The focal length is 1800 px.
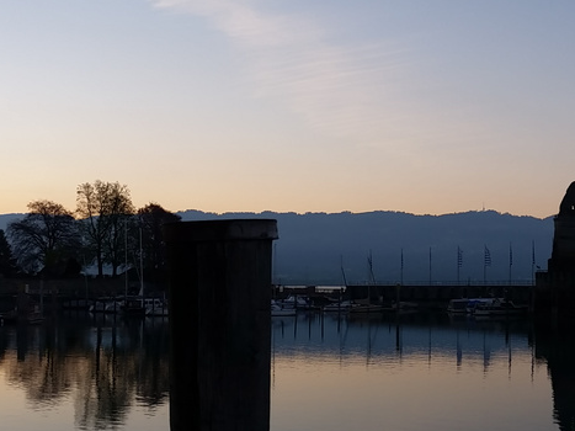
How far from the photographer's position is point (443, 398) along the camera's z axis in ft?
128

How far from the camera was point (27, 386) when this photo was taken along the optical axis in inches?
1744

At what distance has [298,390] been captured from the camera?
138 feet

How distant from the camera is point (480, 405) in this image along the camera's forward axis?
36866 mm

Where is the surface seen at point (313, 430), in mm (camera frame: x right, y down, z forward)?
(531, 3652, 32147)

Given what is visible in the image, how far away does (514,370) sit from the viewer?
4883cm

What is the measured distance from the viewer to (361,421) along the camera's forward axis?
33.6 m

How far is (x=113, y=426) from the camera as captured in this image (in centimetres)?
3268

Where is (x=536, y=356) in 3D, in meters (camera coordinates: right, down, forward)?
(7.37, 4.29, 55.37)

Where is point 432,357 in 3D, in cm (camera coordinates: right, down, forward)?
(439, 432, 5637)

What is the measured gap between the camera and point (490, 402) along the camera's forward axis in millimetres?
37694

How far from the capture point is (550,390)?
40.5 metres

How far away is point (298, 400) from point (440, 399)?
9.27 feet
